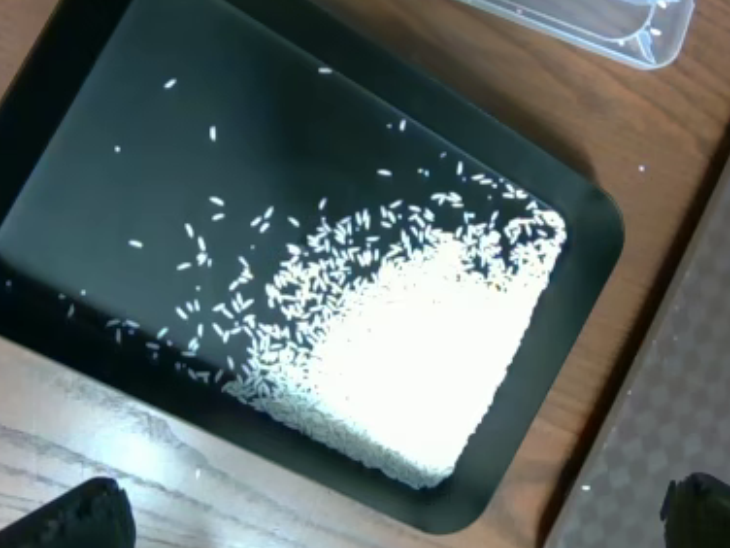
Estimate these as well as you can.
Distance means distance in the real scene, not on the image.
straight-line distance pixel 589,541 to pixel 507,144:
9 inches.
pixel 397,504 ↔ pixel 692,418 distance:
7 inches.
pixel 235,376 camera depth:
13 inches.
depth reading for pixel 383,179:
13 inches.
